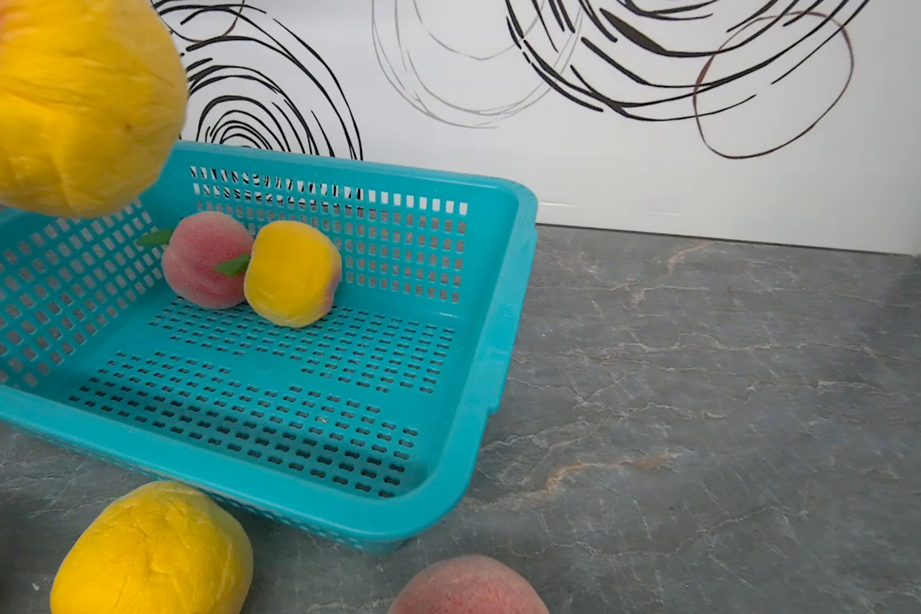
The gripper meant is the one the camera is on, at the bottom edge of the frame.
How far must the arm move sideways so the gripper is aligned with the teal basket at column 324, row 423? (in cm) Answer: 7.0 to the left
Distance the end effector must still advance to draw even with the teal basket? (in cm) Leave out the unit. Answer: 19.1
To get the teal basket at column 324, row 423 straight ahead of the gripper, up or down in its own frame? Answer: down
